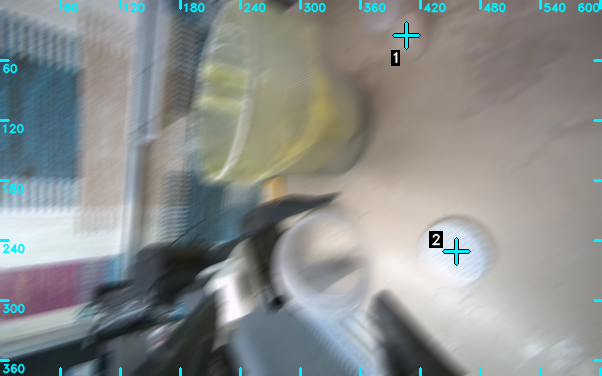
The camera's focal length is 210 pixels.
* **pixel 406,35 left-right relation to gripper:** Right
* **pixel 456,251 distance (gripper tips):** 12.7 in
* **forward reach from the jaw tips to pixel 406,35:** 12.8 in
